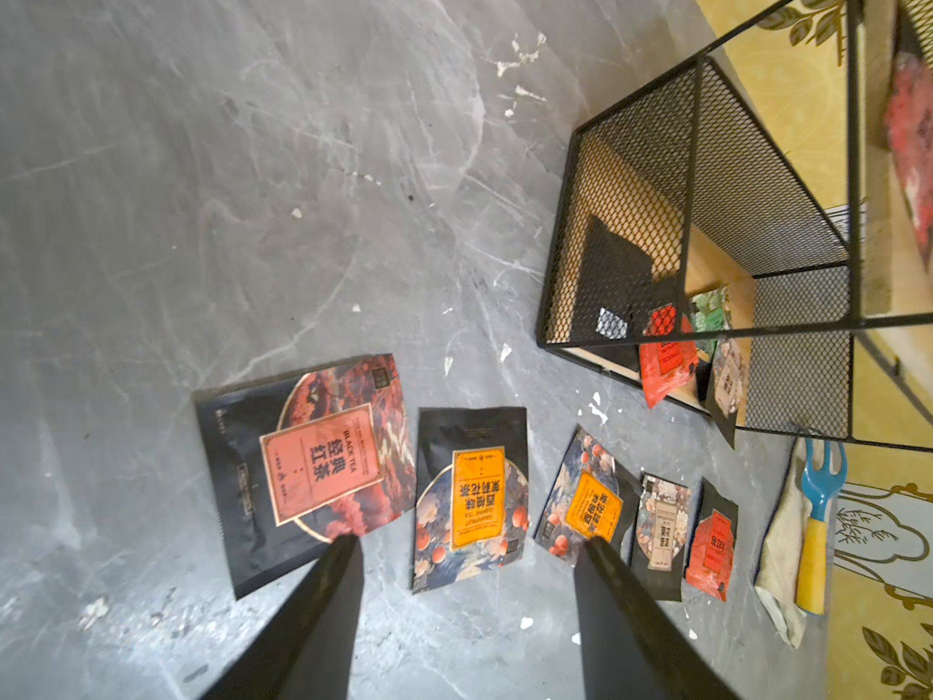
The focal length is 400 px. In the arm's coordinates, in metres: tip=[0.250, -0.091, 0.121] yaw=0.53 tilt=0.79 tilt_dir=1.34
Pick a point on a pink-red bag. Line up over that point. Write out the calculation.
Pink-red bag: pixel (322, 462)
Where the gripper would land: (325, 461)
Error right in the picture ≈ -0.001 m
Error up in the picture ≈ 0.000 m
Picture right, in the arm's axes = (cos(yaw), sin(yaw)) = (cos(0.53), sin(0.53)) = (0.863, 0.506)
Picture up, in the arm's axes = (-sin(yaw), cos(yaw)) = (-0.506, 0.863)
Move = error right × picture right + error up × picture up = -0.001 × (0.863, 0.506) + 0.000 × (-0.506, 0.863) = (-0.001, -0.001) m
Goal = tip + move = (0.250, -0.091) + (-0.001, -0.001) = (0.249, -0.092) m
Length of the move = √((-0.001)² + (-0.001)²) = 0.001 m
Lined up to begin with (within 0.02 m)? 0.001 < 0.02, so yes
